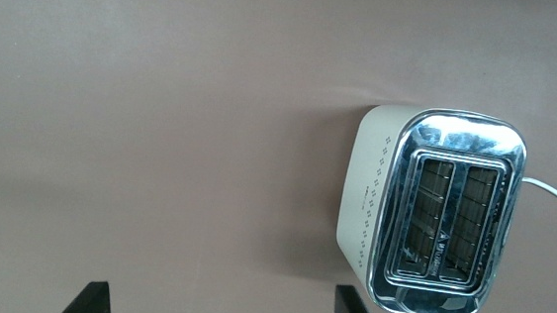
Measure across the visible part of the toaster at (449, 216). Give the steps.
Actual size ≈ 21.1 cm
Edges: (343, 189), (507, 231)
Apparent size = √((507 − 343)² + (231 − 189)²) = 169 px
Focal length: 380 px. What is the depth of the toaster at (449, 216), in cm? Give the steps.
Distance from the camera = focal length × actual size / apparent size = 380 × 21.1 / 169 = 47.4 cm
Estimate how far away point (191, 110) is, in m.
0.589
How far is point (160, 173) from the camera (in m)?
0.604
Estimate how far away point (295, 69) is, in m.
0.582
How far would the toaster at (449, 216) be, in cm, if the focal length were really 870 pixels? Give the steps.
Distance from the camera = focal length × actual size / apparent size = 870 × 21.1 / 169 = 108.6 cm
